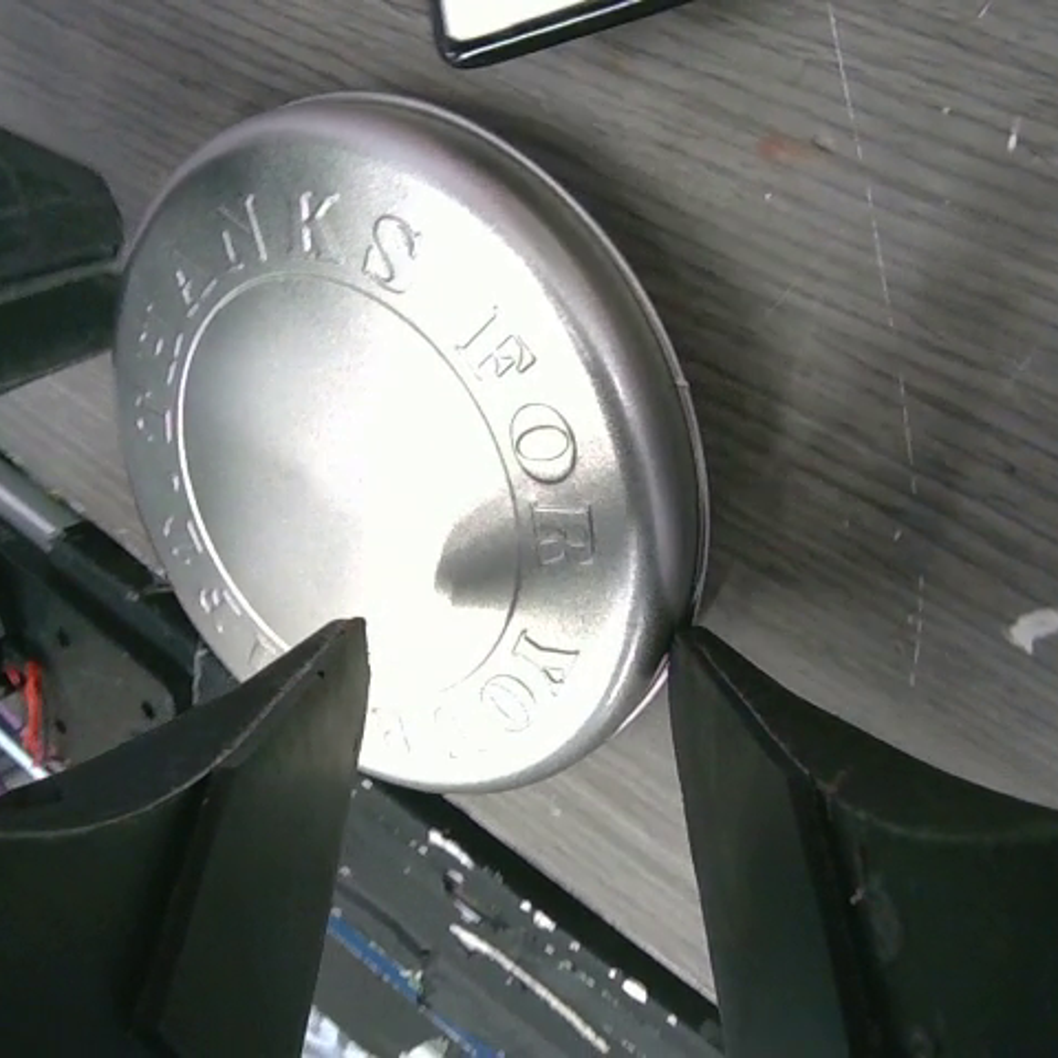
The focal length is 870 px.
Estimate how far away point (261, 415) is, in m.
0.162
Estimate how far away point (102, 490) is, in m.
0.250
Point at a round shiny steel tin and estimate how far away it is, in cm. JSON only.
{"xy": [404, 406], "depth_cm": 14.3}
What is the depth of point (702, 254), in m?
0.140
